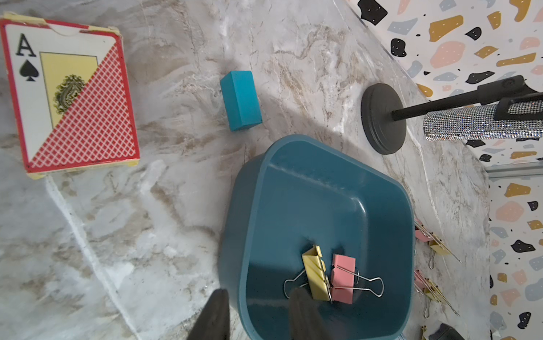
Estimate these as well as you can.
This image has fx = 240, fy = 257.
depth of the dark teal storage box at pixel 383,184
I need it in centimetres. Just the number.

30.4

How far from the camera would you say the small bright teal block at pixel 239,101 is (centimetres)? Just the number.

23.0

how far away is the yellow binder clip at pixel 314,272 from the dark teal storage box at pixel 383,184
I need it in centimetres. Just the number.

12.8

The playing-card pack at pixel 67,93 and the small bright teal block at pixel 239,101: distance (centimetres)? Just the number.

13.0

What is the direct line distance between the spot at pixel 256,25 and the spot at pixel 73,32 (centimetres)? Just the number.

18.4

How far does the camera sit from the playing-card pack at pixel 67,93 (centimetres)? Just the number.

15.5

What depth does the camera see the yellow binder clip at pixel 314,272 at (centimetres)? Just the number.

27.8

